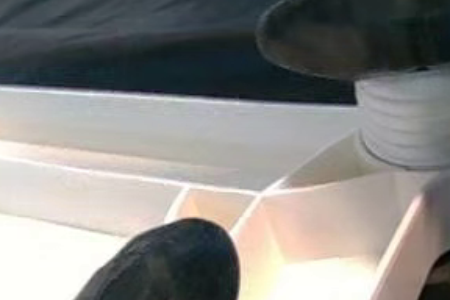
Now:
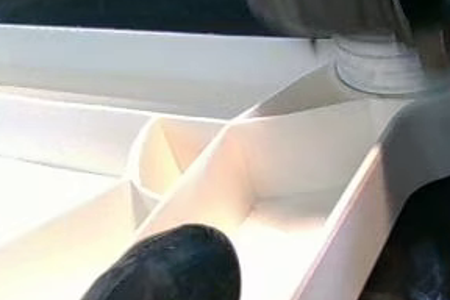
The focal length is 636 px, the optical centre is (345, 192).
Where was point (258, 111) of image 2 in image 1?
[288, 183]
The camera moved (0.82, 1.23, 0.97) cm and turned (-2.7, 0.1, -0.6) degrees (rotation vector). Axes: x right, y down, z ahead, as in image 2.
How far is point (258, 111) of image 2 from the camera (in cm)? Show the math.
Same point in image 1: (288, 183)
Lens distortion: small
Without the rotation = (288, 183) rotated by (2.7, -0.1, 0.6) degrees = (287, 152)
Disparity in y = 152 - 111 = 41 px
Pixels from centre = 152 - 192 = -40 px
Depth = (focal length · move down - pixels from centre · move ahead) / disparity = (636 · 1.23 - (-40) · 0.97) / 41 = (782.28 - (-38.8)) / 41 = 821.08 / 41 = 20.0 cm
